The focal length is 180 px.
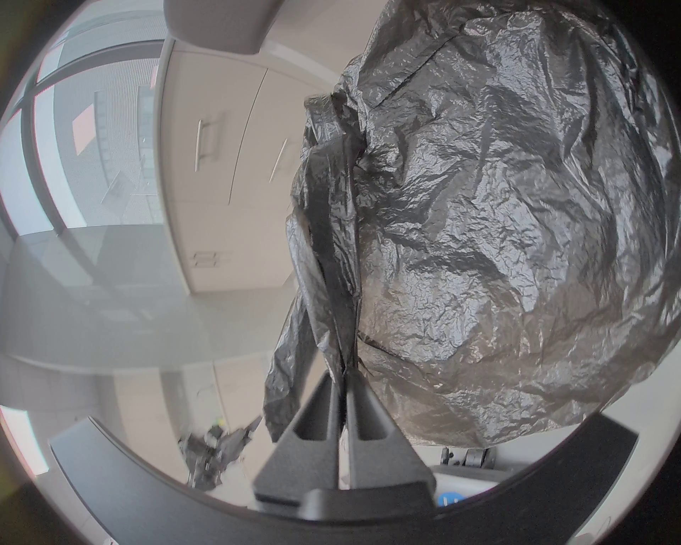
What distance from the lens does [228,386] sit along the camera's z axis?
1935mm

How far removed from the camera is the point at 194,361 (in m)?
0.837

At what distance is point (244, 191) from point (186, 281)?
748 millimetres

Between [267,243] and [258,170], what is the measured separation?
42.2 cm

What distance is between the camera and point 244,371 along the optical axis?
7.069 feet

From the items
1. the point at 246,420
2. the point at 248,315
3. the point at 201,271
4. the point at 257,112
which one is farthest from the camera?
the point at 246,420

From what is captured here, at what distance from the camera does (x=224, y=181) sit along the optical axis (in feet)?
1.559

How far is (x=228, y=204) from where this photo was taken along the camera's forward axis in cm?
56.4

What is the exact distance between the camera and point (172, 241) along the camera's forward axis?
584 millimetres

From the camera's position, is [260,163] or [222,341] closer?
[260,163]

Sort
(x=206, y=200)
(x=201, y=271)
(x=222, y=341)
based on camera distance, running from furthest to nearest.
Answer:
(x=222, y=341)
(x=201, y=271)
(x=206, y=200)

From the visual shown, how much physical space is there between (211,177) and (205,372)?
2.861 meters

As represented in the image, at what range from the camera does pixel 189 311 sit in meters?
0.939

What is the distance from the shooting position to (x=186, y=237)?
60.5cm

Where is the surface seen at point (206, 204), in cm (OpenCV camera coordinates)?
(-46.1, -23.6, 51.9)

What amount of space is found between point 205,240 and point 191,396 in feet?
8.841

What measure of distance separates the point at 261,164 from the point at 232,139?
0.384 feet

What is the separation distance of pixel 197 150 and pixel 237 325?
1.042 metres

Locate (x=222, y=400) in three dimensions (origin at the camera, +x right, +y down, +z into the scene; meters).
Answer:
(-1.509, 1.622, 1.786)

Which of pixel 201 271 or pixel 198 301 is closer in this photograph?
pixel 201 271

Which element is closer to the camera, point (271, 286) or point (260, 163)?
point (260, 163)

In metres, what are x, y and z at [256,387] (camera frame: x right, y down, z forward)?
(-1.159, 1.568, 2.133)

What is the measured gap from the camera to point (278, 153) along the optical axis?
463 mm
